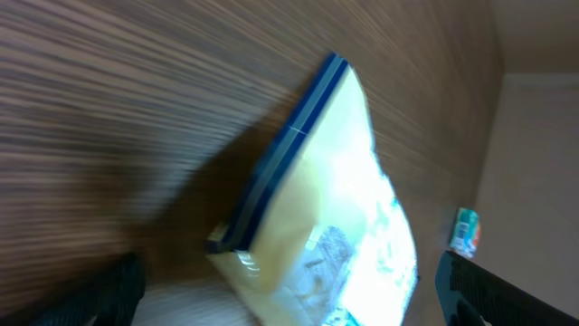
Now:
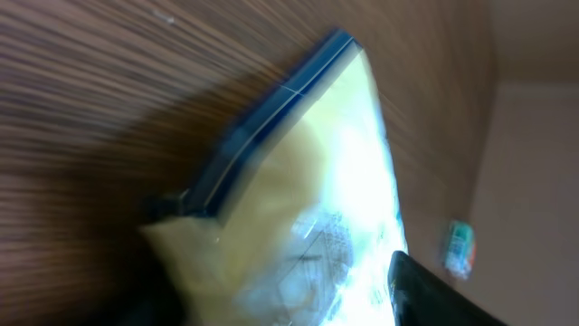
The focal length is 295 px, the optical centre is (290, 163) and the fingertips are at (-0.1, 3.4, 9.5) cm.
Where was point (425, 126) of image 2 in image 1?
[430, 125]
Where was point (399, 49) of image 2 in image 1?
[402, 62]
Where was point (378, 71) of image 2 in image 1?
[384, 84]
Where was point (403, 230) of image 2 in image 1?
[403, 212]
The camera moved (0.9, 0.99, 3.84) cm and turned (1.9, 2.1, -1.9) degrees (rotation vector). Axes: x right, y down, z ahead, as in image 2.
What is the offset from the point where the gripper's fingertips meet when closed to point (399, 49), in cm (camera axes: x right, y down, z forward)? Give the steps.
Match in image 1: (402, 62)
Lens distortion: small
Corrected for the turn = (402, 62) rotated by (-1.9, -2.1, 1.9) degrees = (392, 78)
Disparity in y = 78 - 49 = 29 px
Pixels from centre = 78 - 163 = -85 px
Depth = (focal length · move down - pixels from centre · move ahead) / disparity = (295 · 0.99 - (-85) · 3.84) / 29 = (292.05 - (-326.4)) / 29 = 618.45 / 29 = 21.3 cm
Right of the camera = (x - centre x) · depth / focal length = (399 - 290) · 21.3 / 295 = 7.9 cm
Down from the camera = (y - centre y) · depth / focal length = (49 - 163) · 21.3 / 295 = -8.2 cm
From the fingertips = (right, down, depth) - fingertips = (7.9, -8.2, 21.3) - (-0.1, 3.4, 9.5) = (8.0, -11.6, 11.8) cm
Would closing now pinch that exact spot? no
